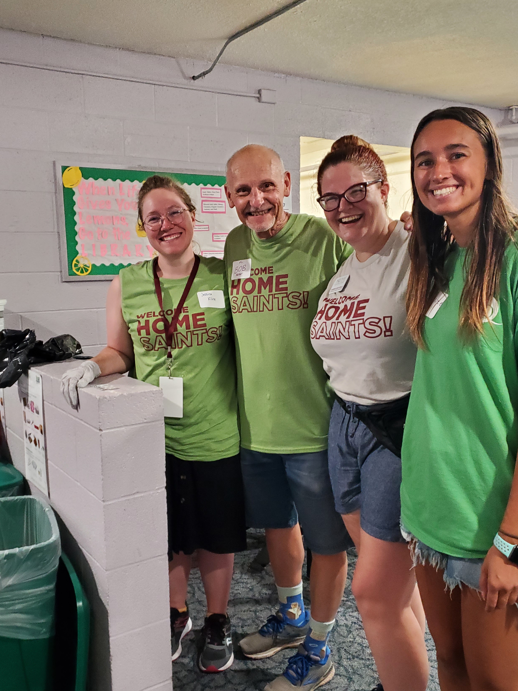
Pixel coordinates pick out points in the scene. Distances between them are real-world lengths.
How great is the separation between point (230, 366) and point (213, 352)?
94 mm

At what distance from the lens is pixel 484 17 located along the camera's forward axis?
310 centimetres

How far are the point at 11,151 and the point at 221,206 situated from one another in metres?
1.31

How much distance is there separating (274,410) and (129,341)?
59 centimetres

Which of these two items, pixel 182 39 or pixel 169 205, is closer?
pixel 169 205

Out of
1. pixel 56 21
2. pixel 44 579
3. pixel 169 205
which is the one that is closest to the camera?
pixel 44 579

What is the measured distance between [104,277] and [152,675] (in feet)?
7.52

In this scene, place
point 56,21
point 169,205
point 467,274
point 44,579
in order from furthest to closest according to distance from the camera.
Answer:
point 56,21
point 169,205
point 44,579
point 467,274

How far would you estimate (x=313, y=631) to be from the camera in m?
1.89

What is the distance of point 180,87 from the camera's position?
11.6 feet

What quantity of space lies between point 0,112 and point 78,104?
17.0 inches

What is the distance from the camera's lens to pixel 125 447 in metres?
1.56

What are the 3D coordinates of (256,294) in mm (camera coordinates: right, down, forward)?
(-8, -159, 1781)

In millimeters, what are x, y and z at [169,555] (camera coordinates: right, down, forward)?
(-318, 742, 2017)

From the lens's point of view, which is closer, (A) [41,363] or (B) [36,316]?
(A) [41,363]

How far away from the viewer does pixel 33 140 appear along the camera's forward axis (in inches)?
123

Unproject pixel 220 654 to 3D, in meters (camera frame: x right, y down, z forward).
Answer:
(-0.13, 1.06, 1.96)

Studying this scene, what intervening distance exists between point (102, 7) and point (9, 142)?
33.5 inches

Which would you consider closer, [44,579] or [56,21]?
[44,579]

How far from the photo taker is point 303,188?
25.3 ft

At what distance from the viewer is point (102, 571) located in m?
1.60

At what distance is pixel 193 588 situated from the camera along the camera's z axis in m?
2.51

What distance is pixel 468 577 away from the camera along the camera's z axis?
1.15 meters
